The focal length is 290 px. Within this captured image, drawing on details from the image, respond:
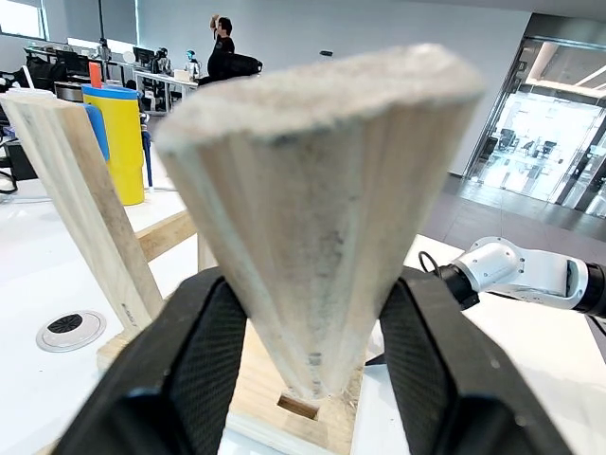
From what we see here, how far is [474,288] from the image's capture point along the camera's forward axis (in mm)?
321

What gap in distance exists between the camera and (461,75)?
0.144 ft

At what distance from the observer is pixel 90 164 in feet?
0.510

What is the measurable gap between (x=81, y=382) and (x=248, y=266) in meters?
0.294

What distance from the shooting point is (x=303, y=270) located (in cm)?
6.3

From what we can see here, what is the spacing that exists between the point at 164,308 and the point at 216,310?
1.2cm

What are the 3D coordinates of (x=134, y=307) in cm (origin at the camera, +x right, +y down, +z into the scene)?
(-12.7, 4.4, 21.0)

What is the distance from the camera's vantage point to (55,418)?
228mm

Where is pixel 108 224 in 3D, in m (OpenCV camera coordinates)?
(-0.120, -0.014, 0.172)

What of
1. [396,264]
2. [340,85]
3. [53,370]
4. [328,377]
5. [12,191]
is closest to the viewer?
[340,85]

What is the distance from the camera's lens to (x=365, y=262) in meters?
0.064

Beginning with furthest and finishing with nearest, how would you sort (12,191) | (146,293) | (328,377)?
(12,191)
(146,293)
(328,377)

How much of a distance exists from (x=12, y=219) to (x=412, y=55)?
25.98 inches

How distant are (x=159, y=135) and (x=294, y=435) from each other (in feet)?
0.802

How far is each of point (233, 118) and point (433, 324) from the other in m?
0.055

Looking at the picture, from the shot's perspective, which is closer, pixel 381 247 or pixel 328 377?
pixel 381 247

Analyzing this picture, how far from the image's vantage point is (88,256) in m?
0.194

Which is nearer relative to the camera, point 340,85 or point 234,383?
point 340,85

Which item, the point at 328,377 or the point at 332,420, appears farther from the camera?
the point at 332,420

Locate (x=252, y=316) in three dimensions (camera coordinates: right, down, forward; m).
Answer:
(-0.017, 0.021, 0.087)

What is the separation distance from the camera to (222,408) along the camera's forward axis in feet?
0.241

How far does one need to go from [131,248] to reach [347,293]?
171mm

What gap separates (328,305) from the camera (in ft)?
0.244
